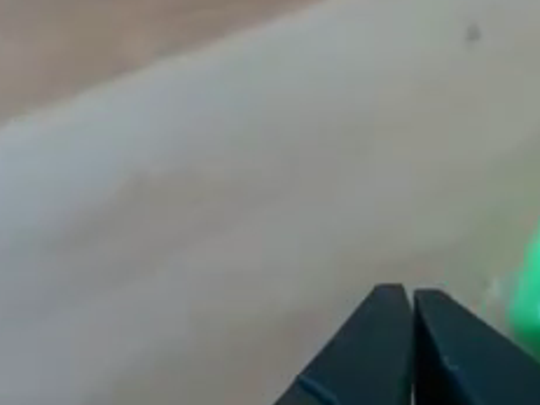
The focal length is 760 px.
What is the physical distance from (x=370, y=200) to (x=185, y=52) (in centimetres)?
3.7

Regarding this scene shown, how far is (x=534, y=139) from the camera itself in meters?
0.12

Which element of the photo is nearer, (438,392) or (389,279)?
(438,392)

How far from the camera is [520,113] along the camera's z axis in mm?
120

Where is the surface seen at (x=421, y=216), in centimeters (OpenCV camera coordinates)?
(2.4, 0.2, 11.7)

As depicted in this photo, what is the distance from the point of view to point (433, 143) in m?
0.12

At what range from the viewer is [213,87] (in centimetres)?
12.0

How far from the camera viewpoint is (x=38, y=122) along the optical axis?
0.388 feet

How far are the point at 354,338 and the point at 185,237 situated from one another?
3.8cm

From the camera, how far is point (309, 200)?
117mm

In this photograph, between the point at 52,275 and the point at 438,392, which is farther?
the point at 52,275

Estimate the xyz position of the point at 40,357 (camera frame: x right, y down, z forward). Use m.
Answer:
(-0.033, 0.022, 0.112)

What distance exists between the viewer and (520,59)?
0.399 ft

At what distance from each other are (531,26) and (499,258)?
3.9 centimetres

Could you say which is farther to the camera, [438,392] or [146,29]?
[146,29]

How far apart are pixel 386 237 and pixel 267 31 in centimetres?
3.8

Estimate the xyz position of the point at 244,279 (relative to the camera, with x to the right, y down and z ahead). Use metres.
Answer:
(-0.003, 0.012, 0.115)

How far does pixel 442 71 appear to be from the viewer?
0.397 feet

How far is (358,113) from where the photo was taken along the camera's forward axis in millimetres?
119

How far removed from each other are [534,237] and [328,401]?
0.06 meters
